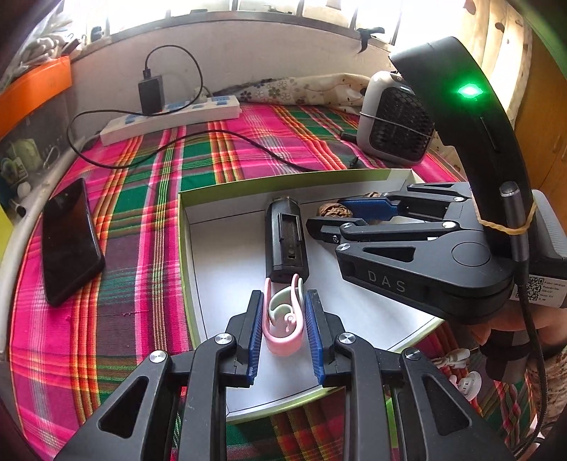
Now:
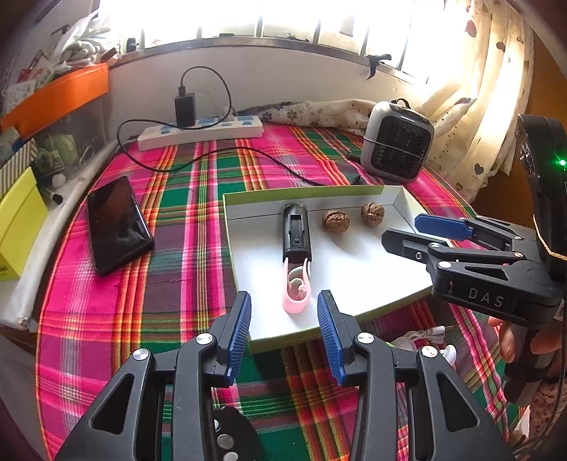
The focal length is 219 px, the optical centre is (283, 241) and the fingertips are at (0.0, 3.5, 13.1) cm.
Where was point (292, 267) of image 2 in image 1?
[277, 289]
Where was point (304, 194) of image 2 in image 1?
[291, 184]
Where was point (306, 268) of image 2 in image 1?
[295, 289]
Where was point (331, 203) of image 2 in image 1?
[325, 192]
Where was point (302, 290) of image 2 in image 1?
[289, 321]
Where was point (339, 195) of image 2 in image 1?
[335, 183]
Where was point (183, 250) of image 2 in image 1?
[136, 270]
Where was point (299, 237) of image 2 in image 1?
[295, 248]
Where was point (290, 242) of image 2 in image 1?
[282, 255]
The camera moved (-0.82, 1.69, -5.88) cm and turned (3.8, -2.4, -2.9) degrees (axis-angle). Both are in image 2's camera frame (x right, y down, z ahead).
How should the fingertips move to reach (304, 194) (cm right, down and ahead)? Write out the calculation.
Match in image 1: (291, 184)
Lens distortion: small
Without the rotation = (291, 184) rotated by (-3.8, 2.4, 2.9) degrees = (302, 200)
Shift in y = 200 − 194 = 6 px, too small to triangulate
Estimated depth ≈ 23.5 cm
Right of the camera = (x − centre x) × depth / focal length = (304 − 283) × 23.5 / 219 = 2.3 cm
Down from the camera = (y − centre y) × depth / focal length = (194 − 241) × 23.5 / 219 = -5.0 cm
Offset = (right, down, depth) − fingertips = (2.3, -5.0, 23.5) − (0.0, 3.5, 13.1) = (2.3, -8.5, 10.4) cm
Would the fingertips close on that exact spot? no
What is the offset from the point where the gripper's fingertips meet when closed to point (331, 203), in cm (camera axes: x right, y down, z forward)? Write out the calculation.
Match in image 1: (325, 192)
Lens distortion: small
Without the rotation = (325, 192) rotated by (-3.8, 2.4, 2.9) degrees = (336, 209)
Shift in y = 209 − 203 = 6 px, too small to triangulate
Estimated depth ≈ 25.4 cm
Right of the camera ≈ 5.7 cm
Down from the camera ≈ -4.6 cm
Offset = (right, down, depth) − fingertips = (5.7, -4.6, 25.4) − (0.0, 3.5, 13.1) = (5.7, -8.1, 12.3) cm
Would the fingertips close on that exact spot? no
